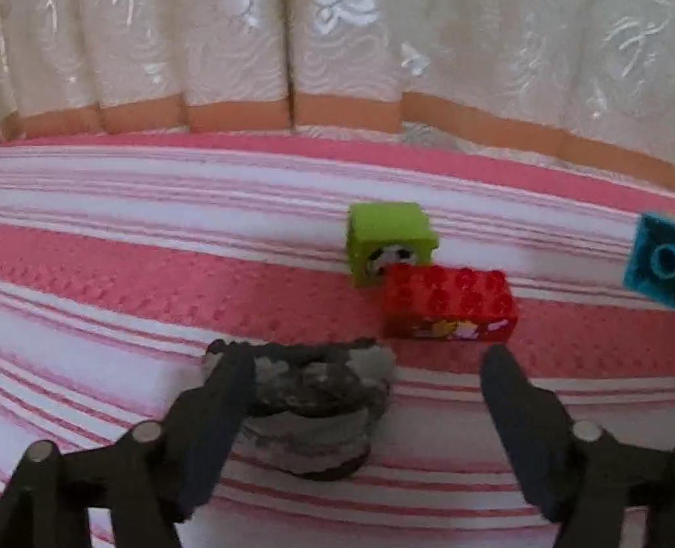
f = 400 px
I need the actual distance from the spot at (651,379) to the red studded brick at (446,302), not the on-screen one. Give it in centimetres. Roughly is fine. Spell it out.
thirteen centimetres
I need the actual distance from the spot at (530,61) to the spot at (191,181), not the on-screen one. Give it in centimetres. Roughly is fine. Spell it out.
twenty-eight centimetres
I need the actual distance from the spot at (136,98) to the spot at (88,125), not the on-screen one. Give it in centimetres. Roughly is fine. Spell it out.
seven centimetres
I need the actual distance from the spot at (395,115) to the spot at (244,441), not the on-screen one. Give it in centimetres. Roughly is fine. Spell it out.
twenty-seven centimetres
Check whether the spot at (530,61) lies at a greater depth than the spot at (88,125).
no
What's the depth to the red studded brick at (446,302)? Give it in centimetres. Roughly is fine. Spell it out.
seventeen centimetres
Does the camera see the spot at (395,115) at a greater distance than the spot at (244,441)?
yes
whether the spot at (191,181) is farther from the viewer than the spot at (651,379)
yes
